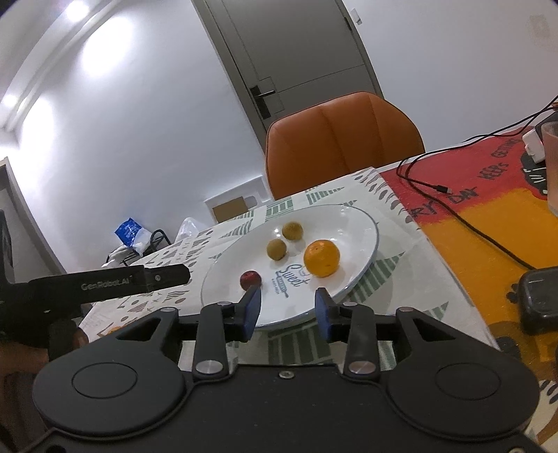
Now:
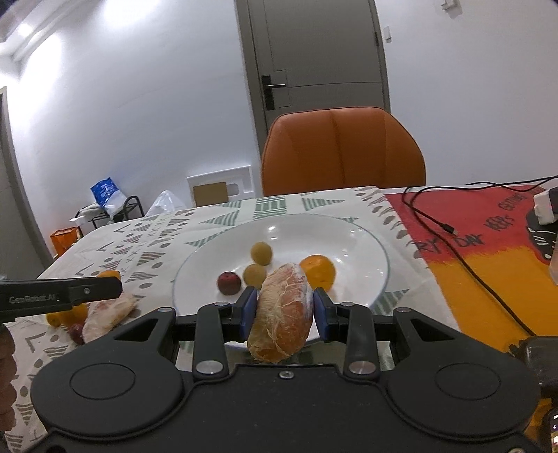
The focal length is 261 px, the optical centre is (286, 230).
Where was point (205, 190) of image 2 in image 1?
[223, 208]
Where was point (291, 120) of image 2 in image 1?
[283, 124]
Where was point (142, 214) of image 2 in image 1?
[169, 244]
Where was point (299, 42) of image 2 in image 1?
[276, 47]
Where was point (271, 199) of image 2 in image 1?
[279, 202]
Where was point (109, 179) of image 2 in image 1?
[130, 220]
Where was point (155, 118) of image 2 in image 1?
[159, 152]
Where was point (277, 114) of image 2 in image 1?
[272, 121]
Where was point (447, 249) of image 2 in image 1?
[443, 208]
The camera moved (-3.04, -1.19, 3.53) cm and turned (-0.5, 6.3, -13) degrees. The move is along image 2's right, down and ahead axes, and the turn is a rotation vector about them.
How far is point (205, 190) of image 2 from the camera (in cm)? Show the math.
Same point in image 1: (223, 208)
Lens distortion: small
With the camera's turn undone = (223, 208) rotated by (0.5, -6.3, 13) degrees = (199, 188)
Parallax in x = 199 − 205 = -6 px, too small to triangulate
Depth ≈ 168.6 cm
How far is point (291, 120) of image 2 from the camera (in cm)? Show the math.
Same point in image 1: (283, 124)
Lens distortion: too large to triangulate
Depth ≈ 69.6 cm
